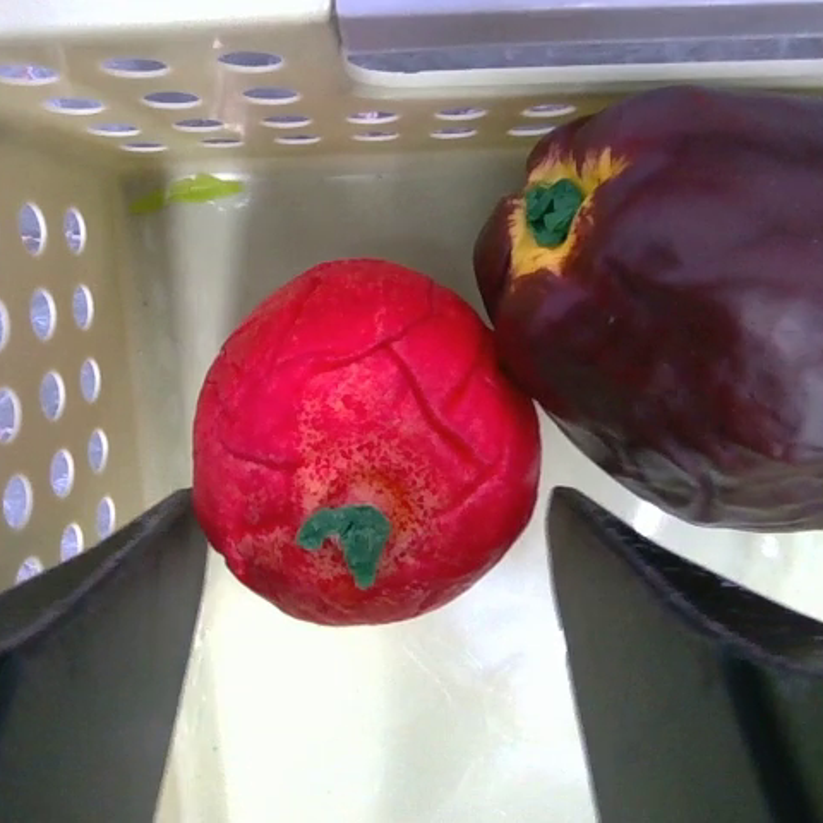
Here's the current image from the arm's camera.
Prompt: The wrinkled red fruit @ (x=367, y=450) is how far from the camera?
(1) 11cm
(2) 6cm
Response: 1

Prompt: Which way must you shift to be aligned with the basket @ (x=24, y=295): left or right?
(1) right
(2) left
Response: 2

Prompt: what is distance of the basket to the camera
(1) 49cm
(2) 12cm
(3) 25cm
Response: 2

